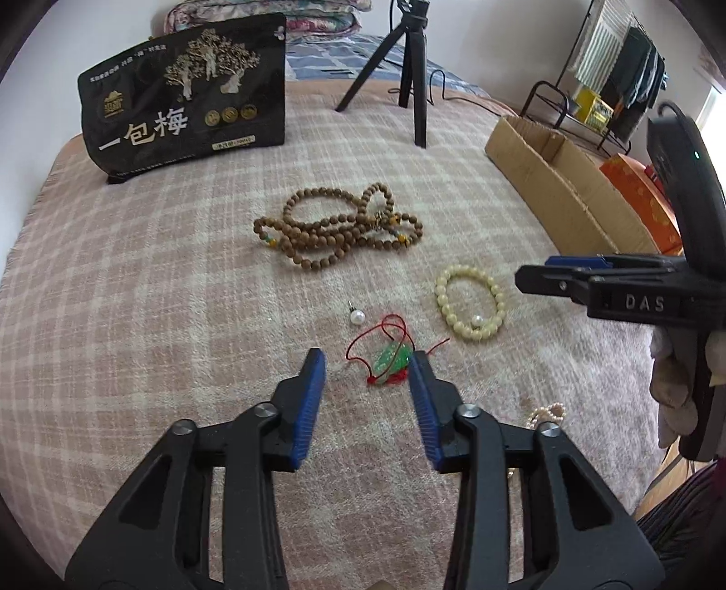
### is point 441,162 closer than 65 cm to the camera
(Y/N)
Y.

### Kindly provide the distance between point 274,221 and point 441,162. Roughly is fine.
The estimated distance from point 441,162 to point 274,221 is 22 cm.

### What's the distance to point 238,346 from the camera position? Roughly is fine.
The camera is separated from point 238,346 by 15 cm.

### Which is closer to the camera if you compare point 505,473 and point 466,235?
Of point 505,473 and point 466,235, nearest the camera position is point 505,473.

